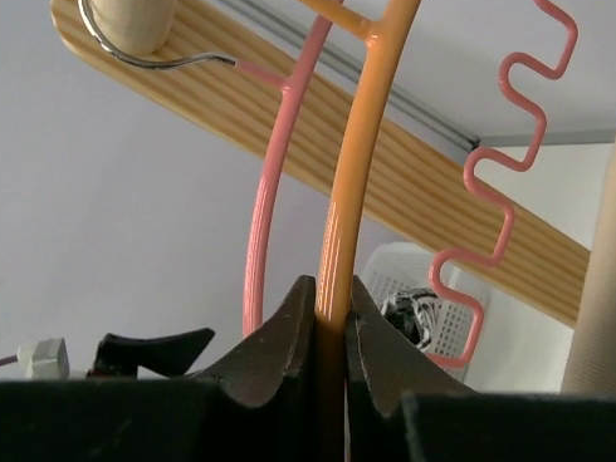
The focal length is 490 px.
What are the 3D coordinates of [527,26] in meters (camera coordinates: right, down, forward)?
(0.255, -0.237, 0.545)

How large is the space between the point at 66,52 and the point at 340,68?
0.44 m

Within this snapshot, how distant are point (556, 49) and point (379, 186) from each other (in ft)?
1.49

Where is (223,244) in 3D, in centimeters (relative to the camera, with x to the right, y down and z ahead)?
(-14.7, 2.2, 87.9)

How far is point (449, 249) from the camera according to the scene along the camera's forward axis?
0.25 m

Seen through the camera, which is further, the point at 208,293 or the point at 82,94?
the point at 208,293

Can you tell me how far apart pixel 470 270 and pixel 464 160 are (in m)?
0.78

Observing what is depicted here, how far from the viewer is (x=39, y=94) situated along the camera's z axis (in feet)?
2.51

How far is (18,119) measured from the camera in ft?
2.50

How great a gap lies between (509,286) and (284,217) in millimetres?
658

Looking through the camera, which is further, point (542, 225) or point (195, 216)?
point (195, 216)

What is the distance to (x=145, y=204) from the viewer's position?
0.83 metres

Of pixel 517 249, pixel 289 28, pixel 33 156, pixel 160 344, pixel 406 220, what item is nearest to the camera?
pixel 406 220

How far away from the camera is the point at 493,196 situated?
257 mm

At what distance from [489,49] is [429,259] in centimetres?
32.2

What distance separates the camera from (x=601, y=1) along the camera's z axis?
45.1 cm

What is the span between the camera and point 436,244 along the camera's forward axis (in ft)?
0.83

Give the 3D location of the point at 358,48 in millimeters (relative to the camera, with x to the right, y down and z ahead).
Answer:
(88, -314, 831)

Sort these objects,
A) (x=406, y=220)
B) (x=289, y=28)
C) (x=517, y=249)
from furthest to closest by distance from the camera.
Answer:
(x=289, y=28), (x=517, y=249), (x=406, y=220)

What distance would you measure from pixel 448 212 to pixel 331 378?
17.3 cm

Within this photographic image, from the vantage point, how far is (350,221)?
10.9 cm

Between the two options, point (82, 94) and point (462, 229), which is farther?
point (82, 94)

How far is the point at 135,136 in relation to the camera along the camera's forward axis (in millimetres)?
813
